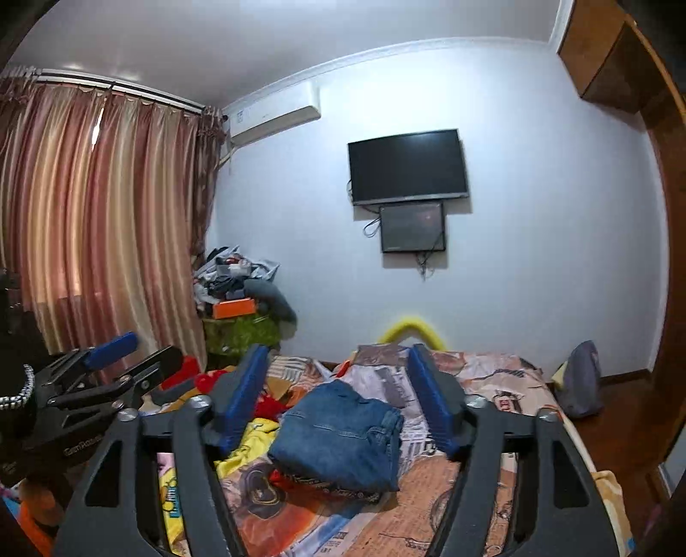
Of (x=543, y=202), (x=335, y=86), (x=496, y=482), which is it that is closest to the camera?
(x=496, y=482)

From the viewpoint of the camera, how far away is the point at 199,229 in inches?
78.79

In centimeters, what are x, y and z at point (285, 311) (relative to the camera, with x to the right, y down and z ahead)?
(-35.8, 19.0, 186.6)

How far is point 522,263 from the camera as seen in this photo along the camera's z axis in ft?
4.202

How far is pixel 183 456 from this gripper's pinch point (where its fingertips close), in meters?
0.090

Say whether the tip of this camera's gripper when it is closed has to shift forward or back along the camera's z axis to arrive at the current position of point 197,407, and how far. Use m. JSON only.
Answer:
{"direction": "back", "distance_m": 0.062}

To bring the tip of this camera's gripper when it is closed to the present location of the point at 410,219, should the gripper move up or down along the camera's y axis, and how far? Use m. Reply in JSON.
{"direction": "up", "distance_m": 0.420}

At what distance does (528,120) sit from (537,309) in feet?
3.987

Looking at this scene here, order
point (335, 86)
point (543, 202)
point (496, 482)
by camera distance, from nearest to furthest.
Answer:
point (496, 482) < point (543, 202) < point (335, 86)

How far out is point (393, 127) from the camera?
1.485 m

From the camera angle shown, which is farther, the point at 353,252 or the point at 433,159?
the point at 353,252

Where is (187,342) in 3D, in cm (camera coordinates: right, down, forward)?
(-108.0, 41.7, 167.3)

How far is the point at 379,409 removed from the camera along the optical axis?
483mm

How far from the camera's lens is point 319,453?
14.93 inches

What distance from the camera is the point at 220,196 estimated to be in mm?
2160

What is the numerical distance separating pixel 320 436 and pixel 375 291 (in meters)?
1.319

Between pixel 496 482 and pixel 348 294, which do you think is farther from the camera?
pixel 348 294

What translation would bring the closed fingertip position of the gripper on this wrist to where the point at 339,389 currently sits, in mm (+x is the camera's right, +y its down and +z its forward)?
(8, 196, 426)

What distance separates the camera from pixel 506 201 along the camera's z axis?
1272 mm

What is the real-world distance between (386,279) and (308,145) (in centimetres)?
113.1

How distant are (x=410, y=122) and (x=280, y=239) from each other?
1.258m

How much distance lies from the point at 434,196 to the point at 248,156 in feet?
5.125

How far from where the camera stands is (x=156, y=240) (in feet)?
5.135

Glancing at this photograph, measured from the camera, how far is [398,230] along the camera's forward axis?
1500mm

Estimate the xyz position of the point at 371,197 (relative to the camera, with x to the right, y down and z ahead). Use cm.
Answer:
(22.0, -53.6, 154.4)

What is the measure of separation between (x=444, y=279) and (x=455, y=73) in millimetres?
1454

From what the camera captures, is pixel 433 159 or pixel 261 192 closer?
pixel 433 159
